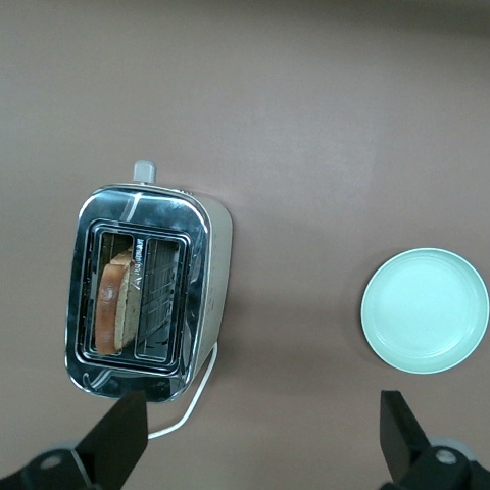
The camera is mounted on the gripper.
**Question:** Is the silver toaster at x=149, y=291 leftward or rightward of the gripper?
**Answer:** Horizontally, the silver toaster at x=149, y=291 is offset from the gripper to the left.

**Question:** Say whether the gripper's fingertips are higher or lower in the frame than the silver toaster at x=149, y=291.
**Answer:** In the frame, the gripper's fingertips appear lower than the silver toaster at x=149, y=291.

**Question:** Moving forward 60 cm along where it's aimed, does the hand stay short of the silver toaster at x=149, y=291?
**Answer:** No.

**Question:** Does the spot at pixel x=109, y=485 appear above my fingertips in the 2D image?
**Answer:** No.

